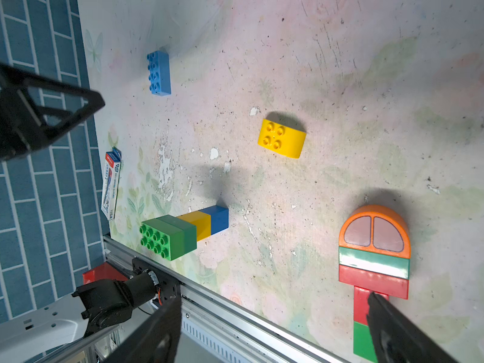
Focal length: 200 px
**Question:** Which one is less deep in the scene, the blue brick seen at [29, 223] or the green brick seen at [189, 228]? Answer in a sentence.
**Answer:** Comparing the blue brick seen at [29, 223] with the green brick seen at [189, 228], the nearer to the camera is the green brick.

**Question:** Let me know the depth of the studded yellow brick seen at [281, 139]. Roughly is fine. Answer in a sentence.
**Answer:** The estimated depth of the studded yellow brick seen at [281, 139] from the camera is 249 mm.

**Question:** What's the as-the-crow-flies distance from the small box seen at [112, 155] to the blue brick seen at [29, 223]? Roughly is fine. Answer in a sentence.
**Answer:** The small box seen at [112, 155] and the blue brick seen at [29, 223] sit about 270 mm from each other.

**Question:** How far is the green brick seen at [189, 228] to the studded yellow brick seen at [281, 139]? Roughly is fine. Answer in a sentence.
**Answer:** Taking depth into account, the green brick seen at [189, 228] and the studded yellow brick seen at [281, 139] are 158 mm apart.

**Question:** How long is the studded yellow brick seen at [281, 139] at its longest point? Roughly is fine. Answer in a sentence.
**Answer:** Based on the photo, the length of the studded yellow brick seen at [281, 139] is estimated at 57 mm.

